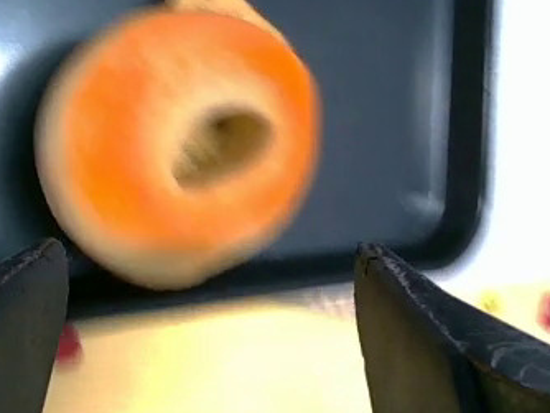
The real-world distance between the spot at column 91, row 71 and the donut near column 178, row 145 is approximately 33 mm.
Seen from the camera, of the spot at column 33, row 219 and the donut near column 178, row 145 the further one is the spot at column 33, row 219.
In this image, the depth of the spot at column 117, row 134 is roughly 176 mm.
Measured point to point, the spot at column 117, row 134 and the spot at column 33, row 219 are 66 mm apart.
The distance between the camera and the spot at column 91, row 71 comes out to 175 mm.
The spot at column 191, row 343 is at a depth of 266 mm.
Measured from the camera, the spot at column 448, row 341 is 90 mm away.
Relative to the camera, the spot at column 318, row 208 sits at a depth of 302 mm.
